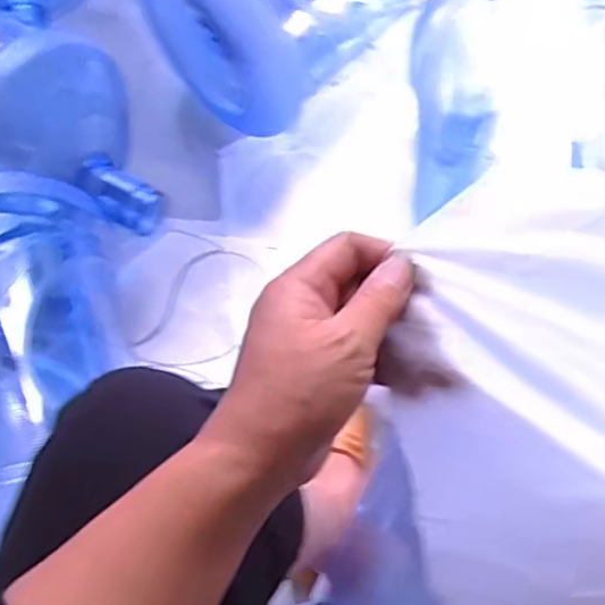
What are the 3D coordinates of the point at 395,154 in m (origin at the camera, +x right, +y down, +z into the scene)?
(0.132, -0.200, 1.040)

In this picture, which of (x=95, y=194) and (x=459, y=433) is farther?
(x=95, y=194)

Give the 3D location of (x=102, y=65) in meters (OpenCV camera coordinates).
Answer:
(-0.239, -0.274, 0.874)

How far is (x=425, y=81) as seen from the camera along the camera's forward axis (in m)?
0.867

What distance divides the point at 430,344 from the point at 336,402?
0.059 metres

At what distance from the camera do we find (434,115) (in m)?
0.806

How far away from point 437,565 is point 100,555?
180 millimetres

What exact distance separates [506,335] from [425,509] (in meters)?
0.101

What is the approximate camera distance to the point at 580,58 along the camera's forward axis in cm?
82.9

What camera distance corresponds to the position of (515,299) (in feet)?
1.054

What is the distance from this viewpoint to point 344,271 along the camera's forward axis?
12.60 inches

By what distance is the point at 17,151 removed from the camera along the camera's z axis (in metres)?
0.768

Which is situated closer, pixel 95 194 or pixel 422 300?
pixel 422 300

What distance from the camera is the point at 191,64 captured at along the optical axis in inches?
36.64

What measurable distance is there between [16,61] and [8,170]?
11.7cm

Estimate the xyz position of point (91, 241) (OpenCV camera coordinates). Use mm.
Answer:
(-227, -60, 761)

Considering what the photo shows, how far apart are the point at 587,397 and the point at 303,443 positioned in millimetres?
126

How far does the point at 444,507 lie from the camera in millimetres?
346

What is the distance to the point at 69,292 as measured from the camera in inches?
28.42

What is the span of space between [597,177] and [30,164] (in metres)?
0.607
